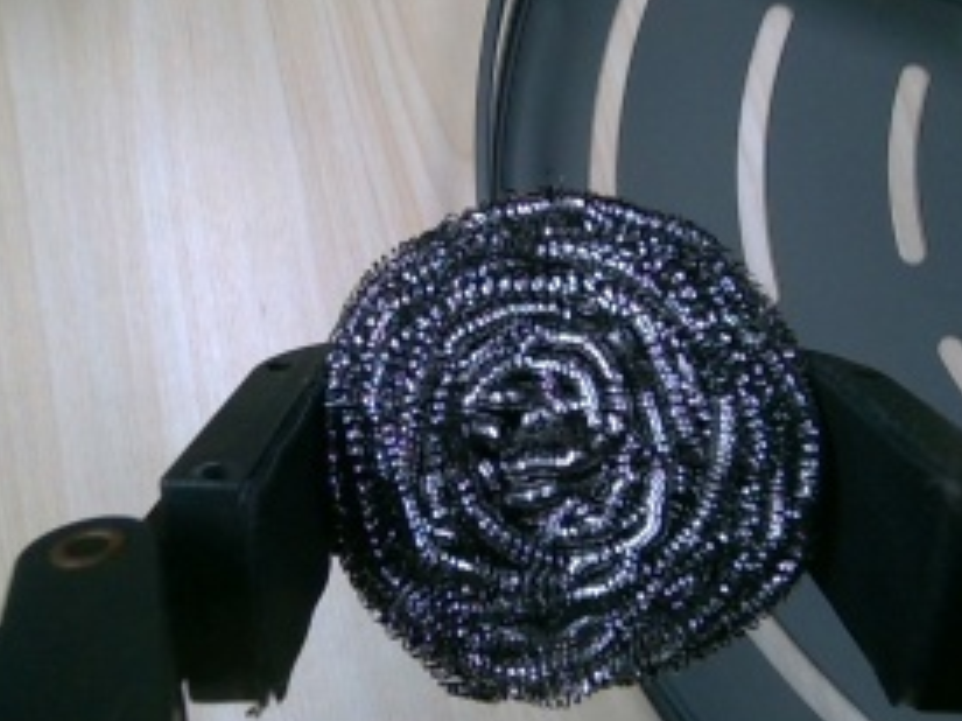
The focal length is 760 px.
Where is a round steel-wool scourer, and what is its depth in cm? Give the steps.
Pixel: (575, 439)
Endpoints: (536, 198), (606, 683)
Span in pixels = sqrt((606 - 536)^2 + (683 - 198)^2) = 490 px
Actual span ≈ 4.7 cm
Depth = focal length * actual span / span in pixels = 760 * 4.7 / 490 = 7.3 cm
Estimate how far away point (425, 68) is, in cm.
22.0
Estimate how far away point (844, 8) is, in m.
0.209
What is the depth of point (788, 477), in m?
0.071
